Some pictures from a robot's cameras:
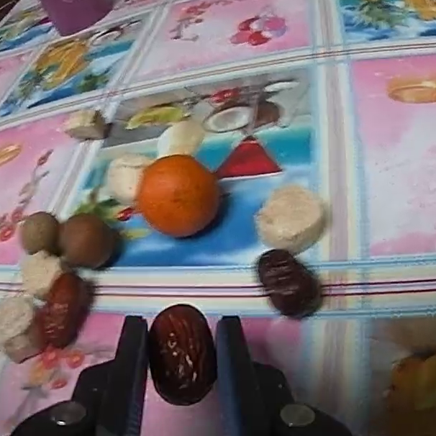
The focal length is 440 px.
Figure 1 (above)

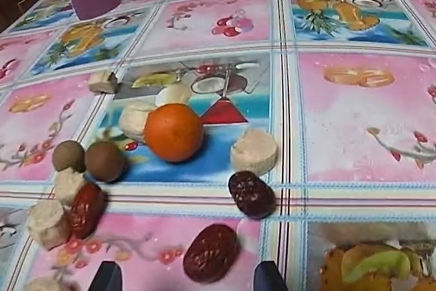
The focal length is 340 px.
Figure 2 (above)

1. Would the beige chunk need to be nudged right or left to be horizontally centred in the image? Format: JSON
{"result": "right"}
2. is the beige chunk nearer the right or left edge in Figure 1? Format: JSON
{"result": "right"}
